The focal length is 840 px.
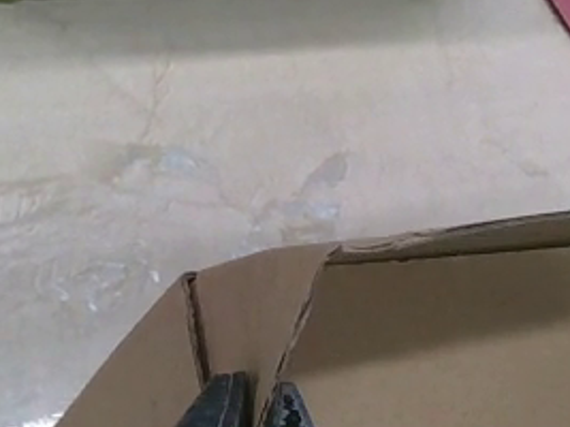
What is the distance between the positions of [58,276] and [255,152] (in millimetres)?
113

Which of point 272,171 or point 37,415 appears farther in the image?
point 272,171

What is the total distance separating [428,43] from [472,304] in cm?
30.8

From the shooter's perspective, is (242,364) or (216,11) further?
(216,11)

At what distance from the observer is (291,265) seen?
133 millimetres

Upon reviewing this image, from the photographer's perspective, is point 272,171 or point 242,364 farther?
point 272,171

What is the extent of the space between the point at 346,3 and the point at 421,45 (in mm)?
49

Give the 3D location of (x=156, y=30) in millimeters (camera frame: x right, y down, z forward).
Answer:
(-61, -87, 406)

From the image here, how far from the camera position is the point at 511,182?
0.458 metres

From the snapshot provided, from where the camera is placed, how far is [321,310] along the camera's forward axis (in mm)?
176

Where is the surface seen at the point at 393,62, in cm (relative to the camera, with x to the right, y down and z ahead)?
(6.0, -8.2, 45.9)

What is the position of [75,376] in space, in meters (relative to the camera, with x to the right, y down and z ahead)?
(-0.083, 0.065, 0.327)

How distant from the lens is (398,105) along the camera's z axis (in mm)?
448

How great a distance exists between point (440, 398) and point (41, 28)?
278 millimetres

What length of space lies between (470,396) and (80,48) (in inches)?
10.65

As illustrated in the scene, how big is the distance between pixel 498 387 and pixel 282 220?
0.708 ft

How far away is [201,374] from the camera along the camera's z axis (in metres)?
0.165

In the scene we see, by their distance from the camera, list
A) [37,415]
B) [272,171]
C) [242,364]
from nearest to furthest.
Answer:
[242,364] < [37,415] < [272,171]

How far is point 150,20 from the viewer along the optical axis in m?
0.407

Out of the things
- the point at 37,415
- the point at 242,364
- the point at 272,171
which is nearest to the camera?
the point at 242,364

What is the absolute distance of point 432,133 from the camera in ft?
1.477

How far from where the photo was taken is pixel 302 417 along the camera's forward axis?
0.399 ft

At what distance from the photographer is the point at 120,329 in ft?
1.121
